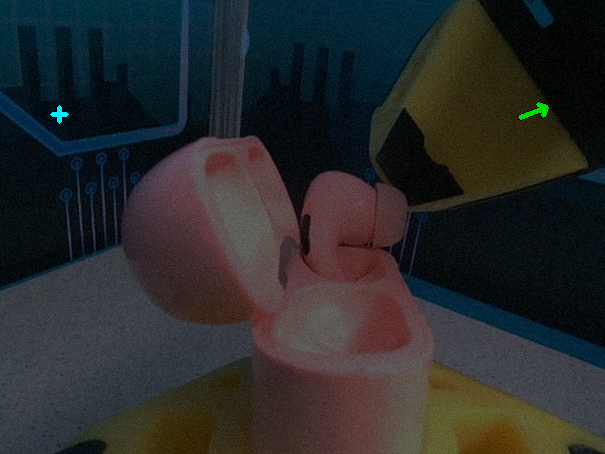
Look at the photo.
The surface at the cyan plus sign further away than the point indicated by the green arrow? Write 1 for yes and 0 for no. 1
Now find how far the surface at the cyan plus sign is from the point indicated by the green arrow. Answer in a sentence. I get 62.9 cm.
